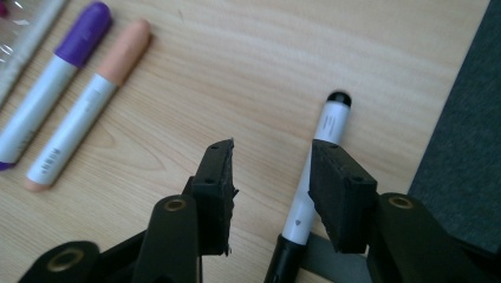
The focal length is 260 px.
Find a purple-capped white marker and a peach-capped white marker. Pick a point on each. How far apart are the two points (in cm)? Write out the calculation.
Purple-capped white marker: at (76, 48), depth ~ 17.2 cm
Peach-capped white marker: at (129, 46), depth ~ 16.9 cm
Gap across the image ~ 3.8 cm
Depth gap = 17.2 - 16.9 = 0.3 cm
Straight-line distance = sqrt(gap across the image**2 + depth gap**2) = sqrt(3.8**2 + 0.3**2) = 3.8 cm
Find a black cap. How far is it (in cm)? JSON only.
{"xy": [338, 97], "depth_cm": 15.2}
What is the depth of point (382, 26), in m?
0.162
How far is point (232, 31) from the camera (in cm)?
17.4
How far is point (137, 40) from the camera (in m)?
0.170
